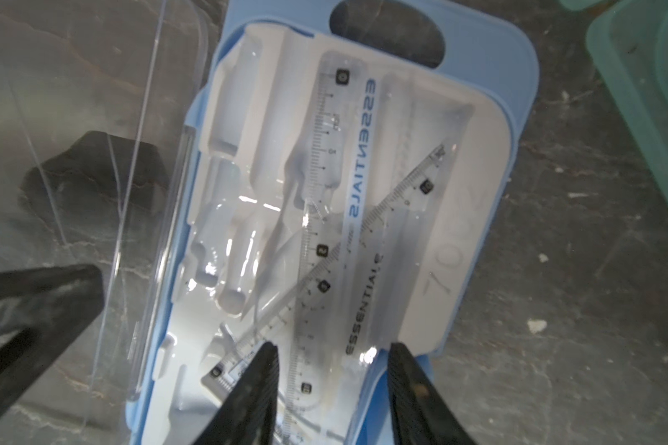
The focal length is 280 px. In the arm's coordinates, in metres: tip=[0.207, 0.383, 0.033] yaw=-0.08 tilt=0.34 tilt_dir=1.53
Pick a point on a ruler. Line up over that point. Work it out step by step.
Ruler: at (340, 152)
Spot straight below the gripper: (338, 342)
Offset right in the picture ≈ 0.000 m
Offset up in the picture ≈ 0.063 m
Picture right, in the arm's axes = (cos(yaw), sin(yaw)) = (cos(-0.08), sin(-0.08)) = (0.997, -0.080)
Picture up, in the arm's axes = (-sin(yaw), cos(yaw)) = (0.080, 0.997)
Move = offset right × picture right + offset up × picture up = 0.000 × (0.997, -0.080) + 0.063 × (0.080, 0.997) = (0.005, 0.063) m
Goal = tip + move = (0.207, 0.383) + (0.005, 0.063) = (0.212, 0.446) m
Length of the move = √(0.005² + 0.063²) = 0.063 m
Already lined up (within 0.02 m)? 0.063 ≥ 0.02, so no
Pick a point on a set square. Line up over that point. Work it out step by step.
Set square: at (385, 212)
Spot straight below the gripper: (338, 342)
Offset right in the picture ≈ 0.014 m
Offset up in the picture ≈ 0.045 m
Picture right, in the arm's axes = (cos(yaw), sin(yaw)) = (cos(-0.08), sin(-0.08)) = (0.997, -0.080)
Picture up, in the arm's axes = (-sin(yaw), cos(yaw)) = (0.080, 0.997)
Move = offset right × picture right + offset up × picture up = 0.014 × (0.997, -0.080) + 0.045 × (0.080, 0.997) = (0.018, 0.044) m
Goal = tip + move = (0.207, 0.383) + (0.018, 0.044) = (0.225, 0.427) m
Length of the move = √(0.018² + 0.044²) = 0.048 m
Already lined up (within 0.02 m)? 0.048 ≥ 0.02, so no
